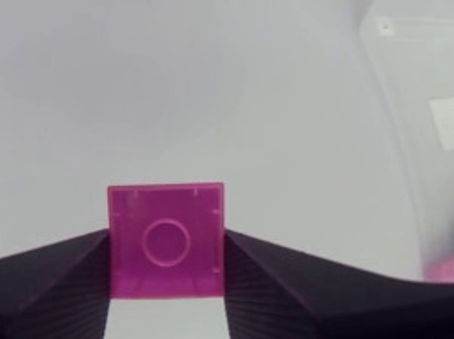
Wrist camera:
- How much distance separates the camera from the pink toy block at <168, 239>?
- Around 3.9 inches.
